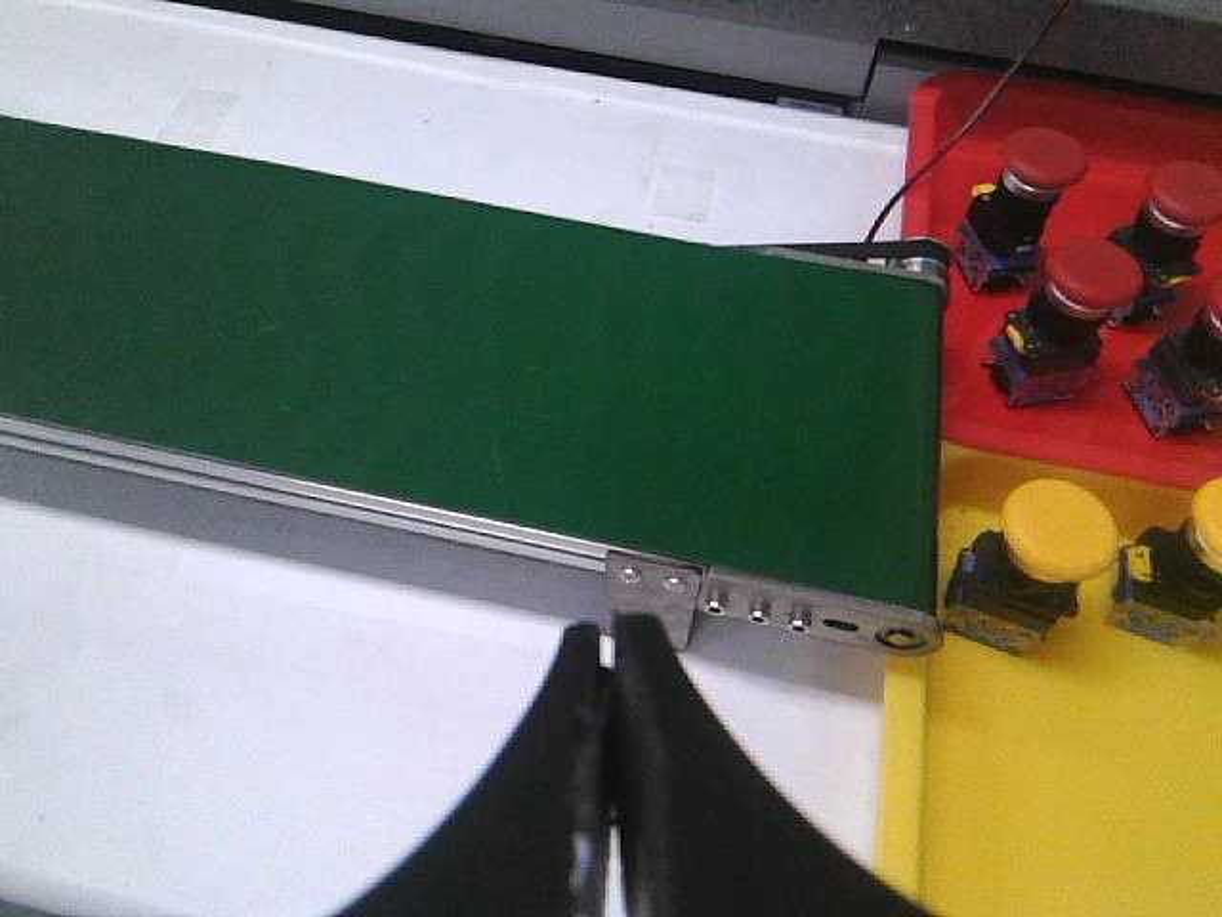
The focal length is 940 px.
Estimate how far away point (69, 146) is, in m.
0.418
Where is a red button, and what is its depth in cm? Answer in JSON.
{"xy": [1045, 157], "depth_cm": 42.2}
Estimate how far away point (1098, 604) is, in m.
0.383
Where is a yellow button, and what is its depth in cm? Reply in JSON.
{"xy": [1058, 530], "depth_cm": 31.6}
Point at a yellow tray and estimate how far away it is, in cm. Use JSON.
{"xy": [1054, 774], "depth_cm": 34.6}
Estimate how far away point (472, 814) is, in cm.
7.3
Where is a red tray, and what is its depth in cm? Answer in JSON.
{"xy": [1096, 430], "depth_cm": 43.1}
